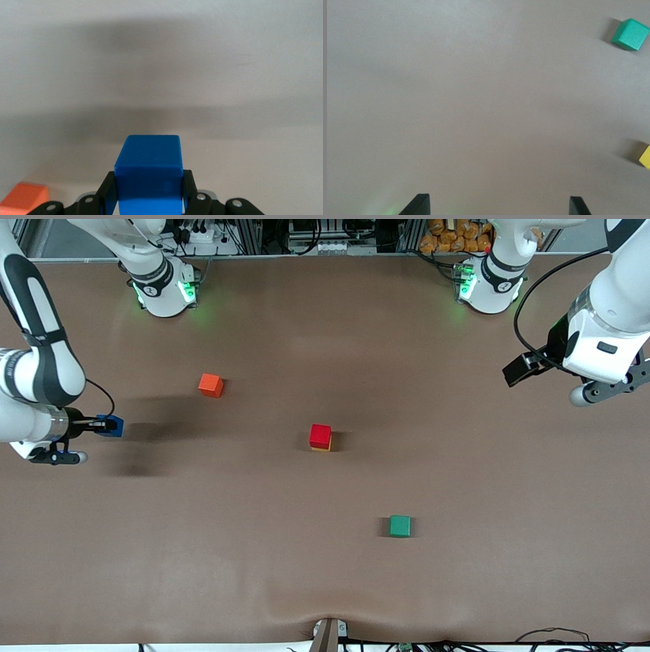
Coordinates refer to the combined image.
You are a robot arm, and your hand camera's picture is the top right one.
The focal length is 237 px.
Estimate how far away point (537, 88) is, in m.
0.577
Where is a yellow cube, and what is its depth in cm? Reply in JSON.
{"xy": [649, 157], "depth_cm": 58.3}
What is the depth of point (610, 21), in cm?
52.7
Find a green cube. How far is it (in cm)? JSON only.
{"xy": [631, 34], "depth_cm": 49.0}
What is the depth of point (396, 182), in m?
0.670
